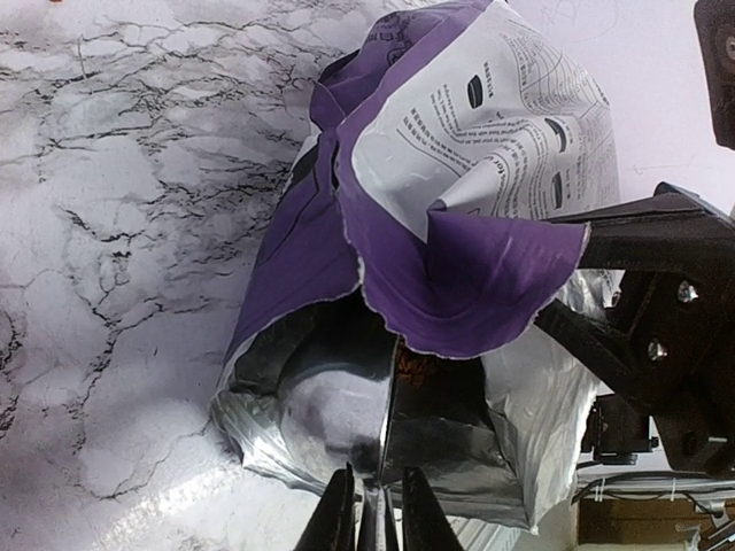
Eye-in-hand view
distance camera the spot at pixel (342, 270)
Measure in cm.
Approximately 9 centimeters
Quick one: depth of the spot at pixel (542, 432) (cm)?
Approximately 13 centimeters
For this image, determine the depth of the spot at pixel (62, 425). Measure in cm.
Approximately 9 centimeters
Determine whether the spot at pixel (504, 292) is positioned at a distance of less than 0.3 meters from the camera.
Yes
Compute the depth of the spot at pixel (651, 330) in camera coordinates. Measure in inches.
Approximately 4 inches
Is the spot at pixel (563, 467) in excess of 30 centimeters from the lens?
No
